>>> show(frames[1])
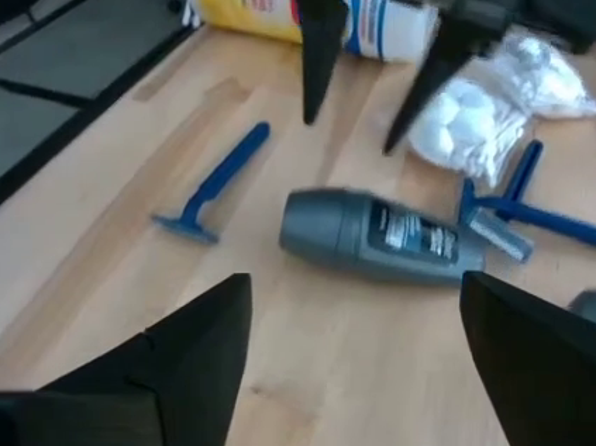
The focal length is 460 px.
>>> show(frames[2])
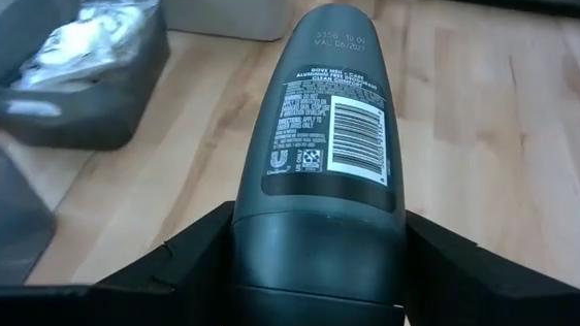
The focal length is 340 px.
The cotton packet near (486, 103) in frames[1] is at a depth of 12.5 in.
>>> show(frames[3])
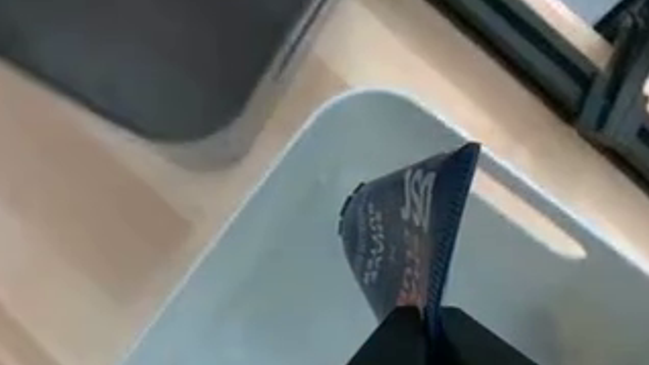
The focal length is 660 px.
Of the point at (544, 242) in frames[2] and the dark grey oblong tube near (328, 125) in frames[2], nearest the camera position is the dark grey oblong tube near (328, 125) in frames[2].
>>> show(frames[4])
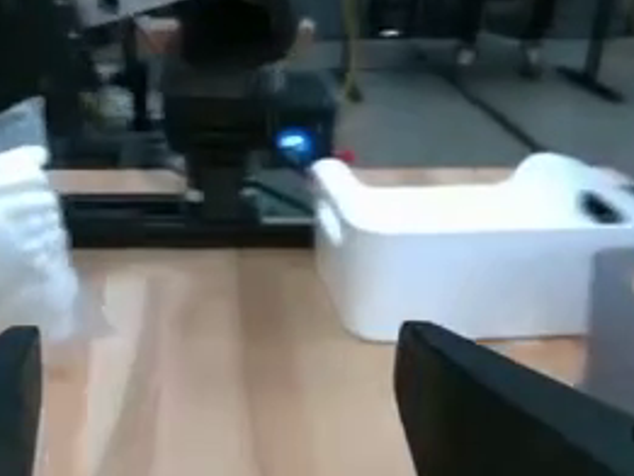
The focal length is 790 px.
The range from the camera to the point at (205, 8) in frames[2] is 15.9 in.
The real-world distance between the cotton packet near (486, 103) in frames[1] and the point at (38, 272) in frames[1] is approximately 12.0 in.
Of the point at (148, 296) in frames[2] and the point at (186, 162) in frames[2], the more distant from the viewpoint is the point at (186, 162) in frames[2].
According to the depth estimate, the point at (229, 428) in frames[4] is 17.0 in from the camera.
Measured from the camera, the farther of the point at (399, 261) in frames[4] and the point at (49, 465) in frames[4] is the point at (399, 261) in frames[4].
